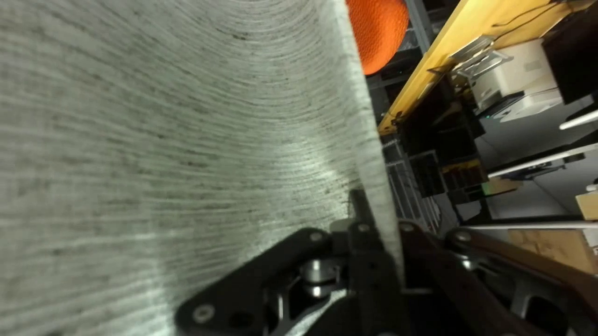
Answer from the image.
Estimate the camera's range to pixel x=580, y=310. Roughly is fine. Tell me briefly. That's 4in.
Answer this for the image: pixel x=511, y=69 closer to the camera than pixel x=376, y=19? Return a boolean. false
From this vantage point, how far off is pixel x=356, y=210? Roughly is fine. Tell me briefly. Depth: 6in.
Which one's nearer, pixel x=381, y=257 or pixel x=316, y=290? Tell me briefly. Pixel x=381, y=257 is the nearer one.
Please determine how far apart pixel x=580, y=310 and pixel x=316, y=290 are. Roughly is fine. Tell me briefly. Around 3in.
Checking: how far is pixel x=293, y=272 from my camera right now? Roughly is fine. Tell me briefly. Somewhere near 4in.
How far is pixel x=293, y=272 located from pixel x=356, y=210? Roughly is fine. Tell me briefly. The distance is about 2in.
